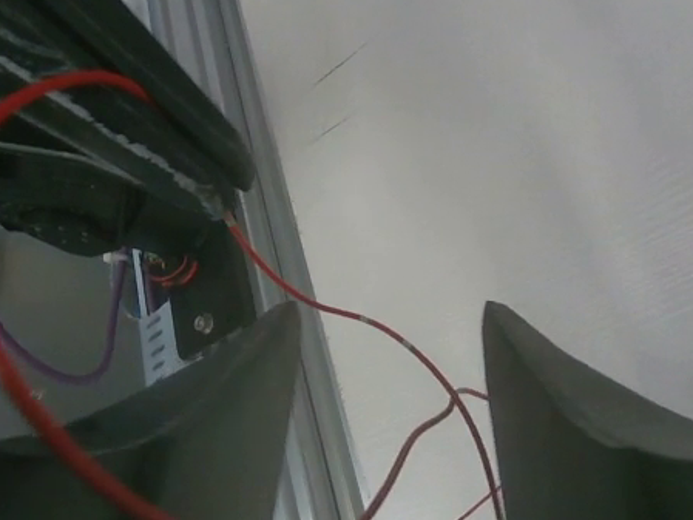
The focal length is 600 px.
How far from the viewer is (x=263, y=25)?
0.467m

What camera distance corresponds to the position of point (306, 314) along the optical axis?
0.380m

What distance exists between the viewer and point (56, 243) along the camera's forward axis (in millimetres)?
370

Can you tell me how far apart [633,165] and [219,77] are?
32.5 cm

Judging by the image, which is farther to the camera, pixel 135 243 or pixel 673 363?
pixel 135 243

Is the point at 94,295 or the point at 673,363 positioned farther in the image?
the point at 94,295

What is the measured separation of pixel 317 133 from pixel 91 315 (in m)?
0.265

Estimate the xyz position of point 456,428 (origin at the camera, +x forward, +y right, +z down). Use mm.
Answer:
(301, 56, 85)

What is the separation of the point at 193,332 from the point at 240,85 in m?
0.190

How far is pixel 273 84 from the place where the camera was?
1.455ft

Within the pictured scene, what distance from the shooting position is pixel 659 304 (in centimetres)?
25.3

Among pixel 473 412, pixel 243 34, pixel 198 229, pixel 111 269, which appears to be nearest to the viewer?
pixel 473 412

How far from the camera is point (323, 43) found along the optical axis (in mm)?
420

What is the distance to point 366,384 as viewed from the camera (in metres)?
0.339

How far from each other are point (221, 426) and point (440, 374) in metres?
0.233

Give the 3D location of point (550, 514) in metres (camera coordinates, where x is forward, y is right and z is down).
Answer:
(0.091, 0.032, 0.040)

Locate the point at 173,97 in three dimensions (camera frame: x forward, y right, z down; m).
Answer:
(0.093, -0.026, -0.025)

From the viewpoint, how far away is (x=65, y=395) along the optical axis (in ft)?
1.714

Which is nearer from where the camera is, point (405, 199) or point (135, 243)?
point (405, 199)

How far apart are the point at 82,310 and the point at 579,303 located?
425mm

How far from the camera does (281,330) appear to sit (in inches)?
5.32

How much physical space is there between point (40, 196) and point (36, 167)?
1.6cm

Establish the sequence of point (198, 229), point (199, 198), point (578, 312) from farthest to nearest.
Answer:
1. point (198, 229)
2. point (578, 312)
3. point (199, 198)
